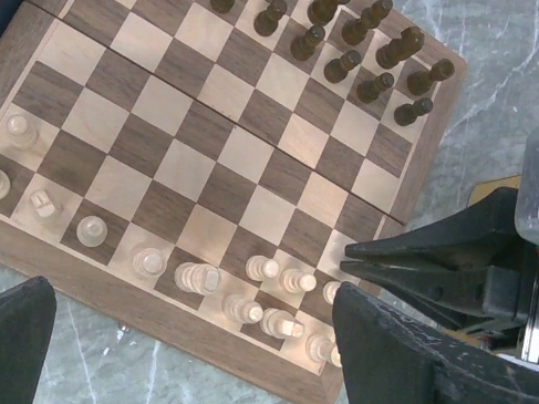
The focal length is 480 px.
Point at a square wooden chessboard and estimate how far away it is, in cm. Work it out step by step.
Pixel: (200, 143)
Opposite edges: (3, 37), (400, 226)
Apparent size = sqrt((400 - 3)^2 + (226 - 37)^2) = 440 px
Actual size: about 28.4 cm
Distance = focal length * actual size / apparent size = 480 * 28.4 / 440 = 31.0 cm
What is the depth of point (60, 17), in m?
0.28
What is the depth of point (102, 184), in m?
0.28
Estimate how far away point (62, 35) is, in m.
0.28
